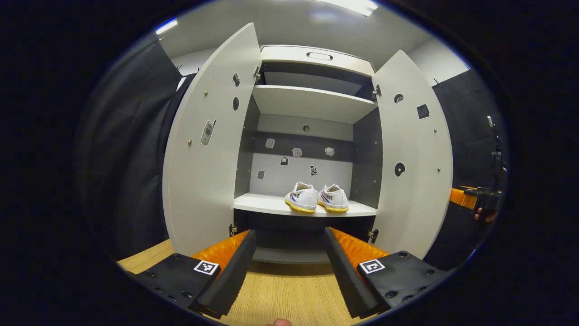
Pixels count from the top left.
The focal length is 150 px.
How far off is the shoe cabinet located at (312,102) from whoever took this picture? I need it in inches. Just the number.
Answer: 21.1
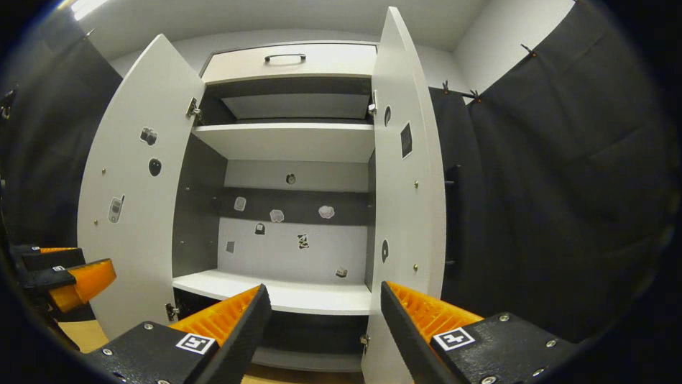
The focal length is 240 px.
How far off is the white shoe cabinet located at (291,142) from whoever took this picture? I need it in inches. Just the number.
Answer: 24.1
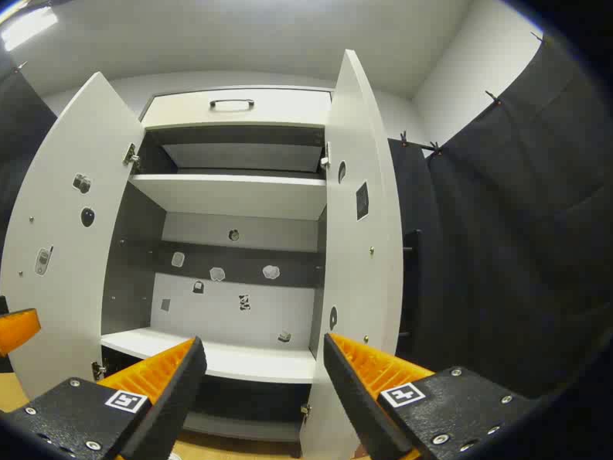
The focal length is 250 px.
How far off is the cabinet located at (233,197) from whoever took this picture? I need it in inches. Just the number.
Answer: 24.0
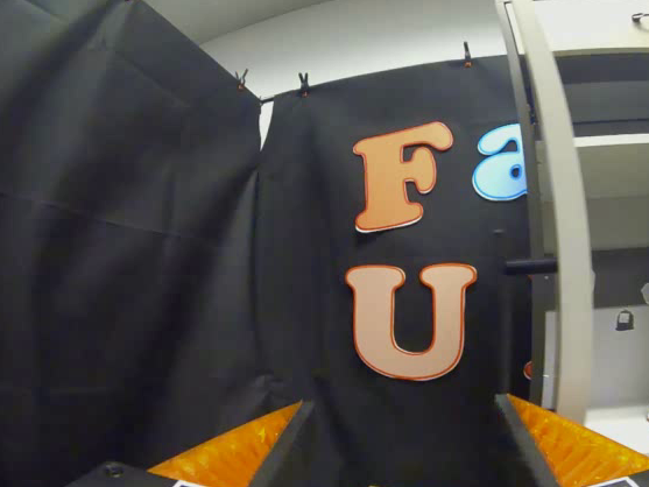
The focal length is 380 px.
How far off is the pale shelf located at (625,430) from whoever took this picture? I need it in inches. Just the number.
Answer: 13.8
